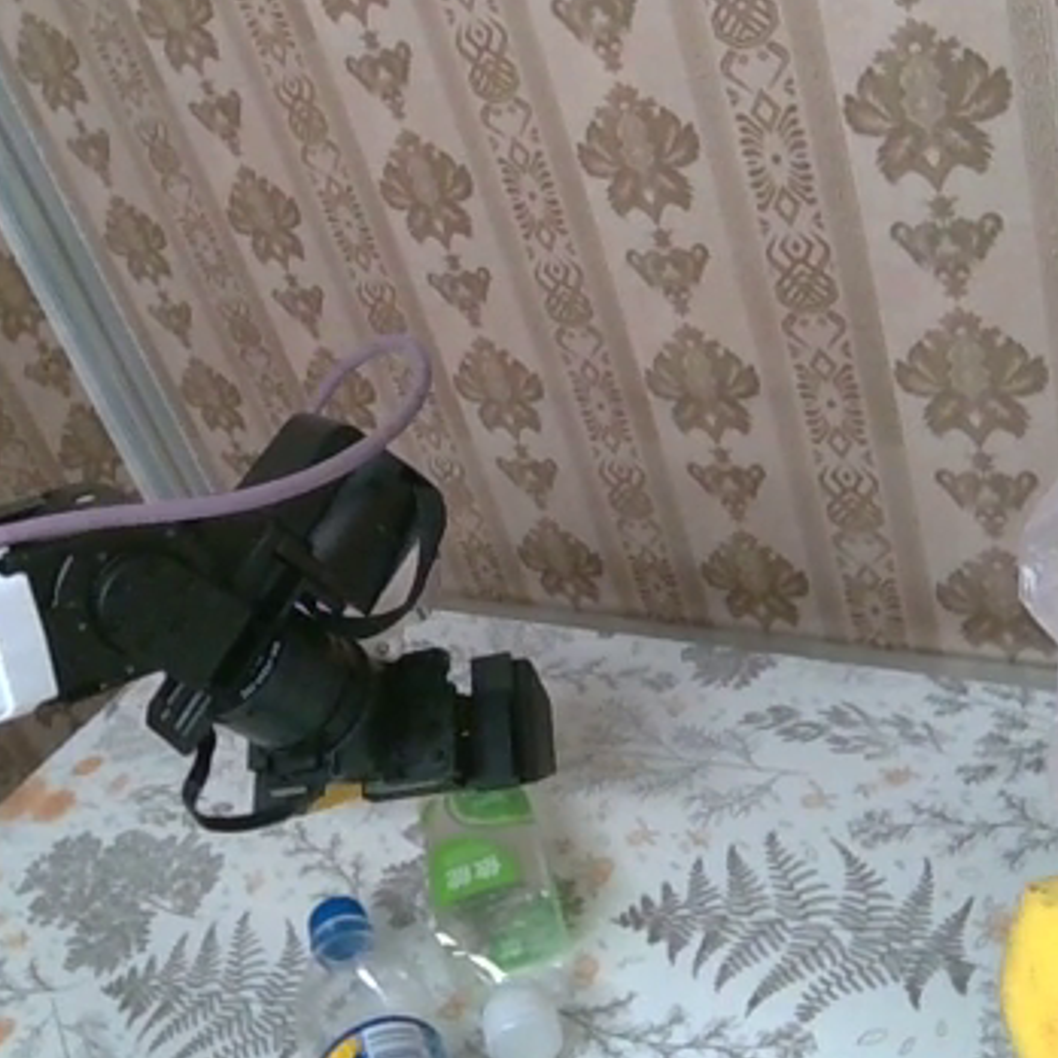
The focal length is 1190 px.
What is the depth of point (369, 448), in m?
0.458
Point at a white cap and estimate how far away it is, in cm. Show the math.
Pixel: (524, 1032)
Endpoints: (484, 1026), (560, 1026)
Size in the image = 560 - 484 = 76 px
Real size ≈ 3.3 cm
Depth = focal length × real size / size in the image = 1190 × 3.3 / 76 = 51.7 cm
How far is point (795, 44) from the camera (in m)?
0.525
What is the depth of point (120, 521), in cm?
40.9
